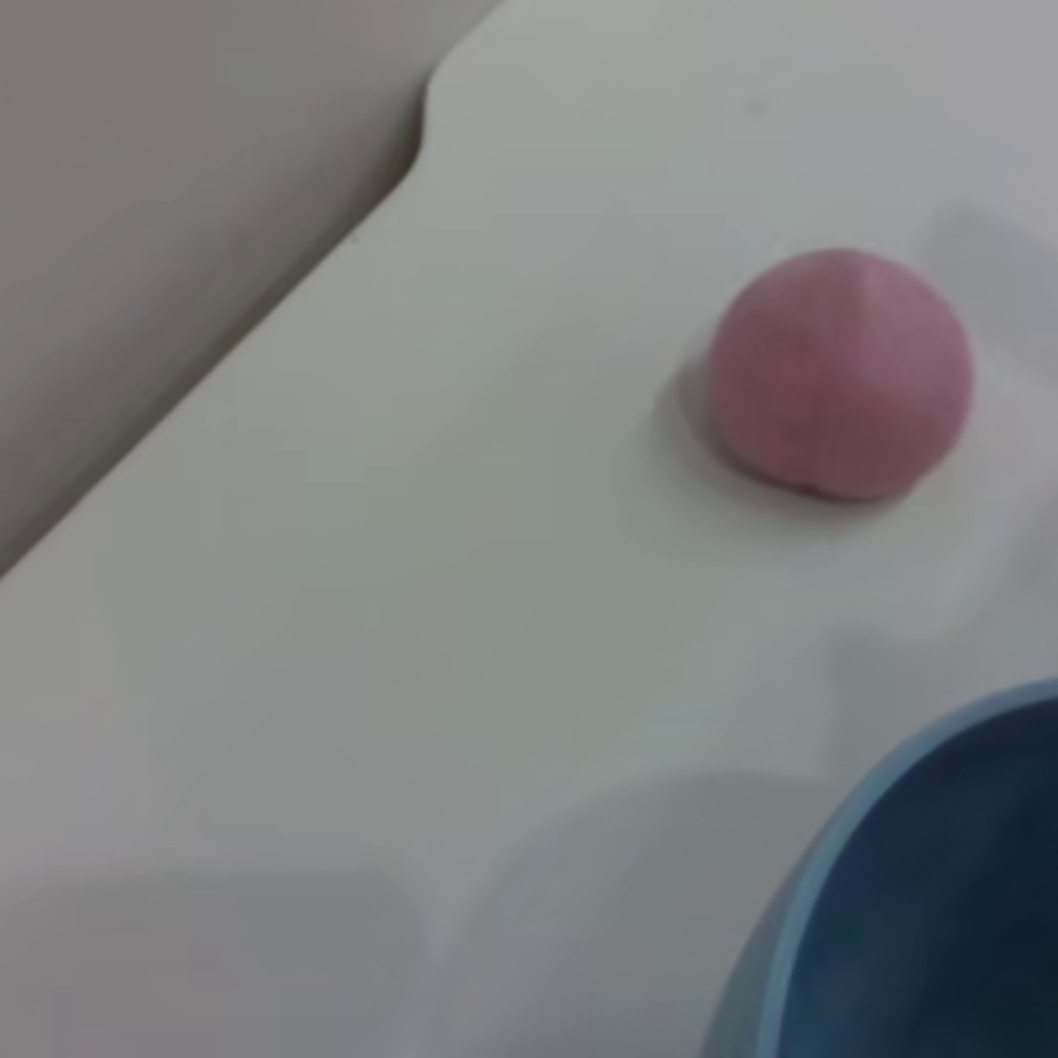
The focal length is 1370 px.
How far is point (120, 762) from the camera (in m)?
0.337
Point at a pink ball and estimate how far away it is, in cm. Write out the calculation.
Pixel: (842, 380)
Edges: (717, 332), (965, 415)
Apparent span = sqrt((965 - 717)^2 + (415 - 332)^2) = 262 px
Physical span: about 6.3 cm
Distance = focal length * physical span / apparent span = 1370 * 6.3 / 262 = 32.9 cm
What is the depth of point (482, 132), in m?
0.459
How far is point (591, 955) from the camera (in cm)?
30.2
